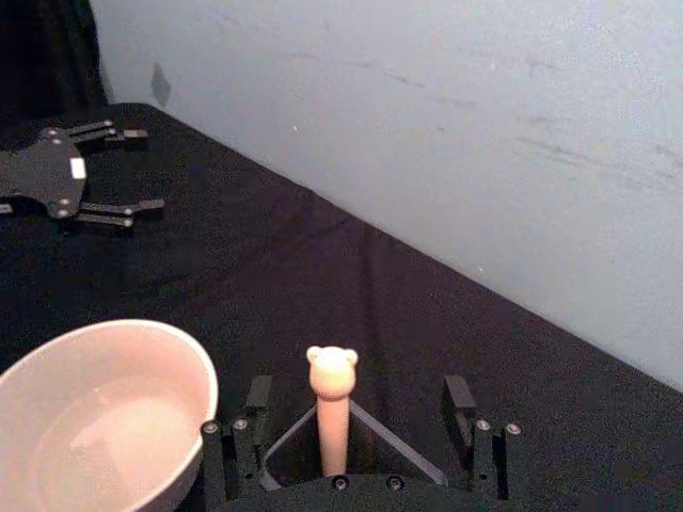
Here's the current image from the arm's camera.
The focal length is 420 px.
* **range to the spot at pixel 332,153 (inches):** 20.5
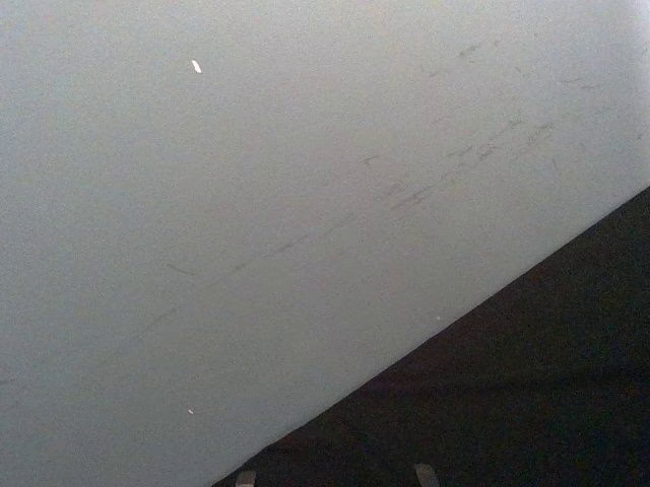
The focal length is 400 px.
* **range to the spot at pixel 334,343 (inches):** 11.4
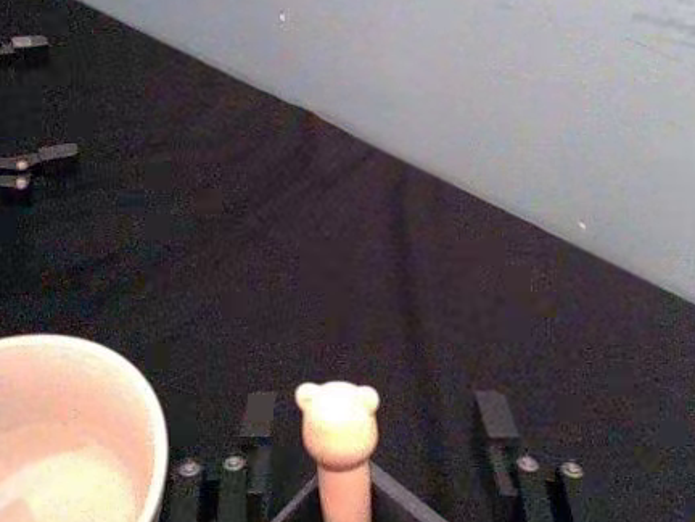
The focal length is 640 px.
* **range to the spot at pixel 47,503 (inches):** 11.3
